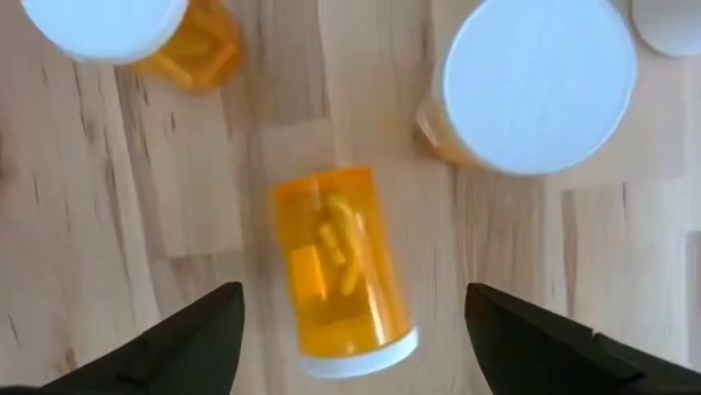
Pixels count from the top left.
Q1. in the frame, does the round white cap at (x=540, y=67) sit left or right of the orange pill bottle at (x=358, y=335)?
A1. right

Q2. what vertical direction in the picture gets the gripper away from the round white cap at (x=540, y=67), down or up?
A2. down

